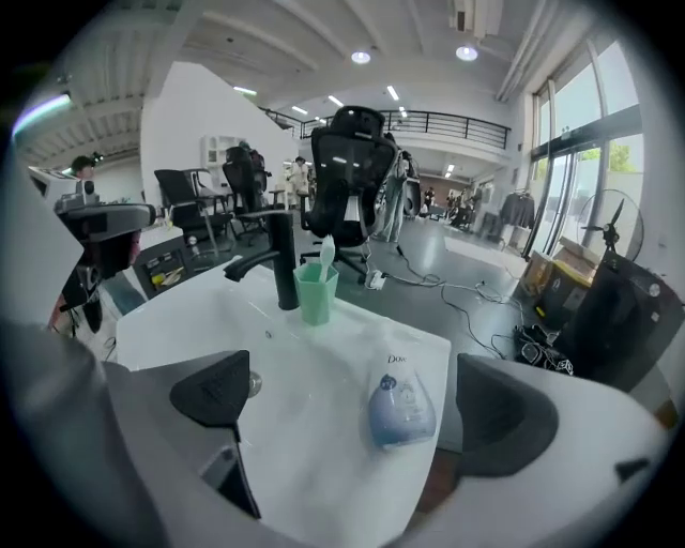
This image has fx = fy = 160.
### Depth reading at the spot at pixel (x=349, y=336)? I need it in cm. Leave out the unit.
27.2

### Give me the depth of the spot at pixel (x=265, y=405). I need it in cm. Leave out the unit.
17.1

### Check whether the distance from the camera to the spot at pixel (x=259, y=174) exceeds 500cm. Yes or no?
No

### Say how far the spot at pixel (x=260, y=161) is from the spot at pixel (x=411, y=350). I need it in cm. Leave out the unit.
330.3

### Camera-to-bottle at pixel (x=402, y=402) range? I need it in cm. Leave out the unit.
14.6

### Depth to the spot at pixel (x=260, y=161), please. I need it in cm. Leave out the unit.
222.2

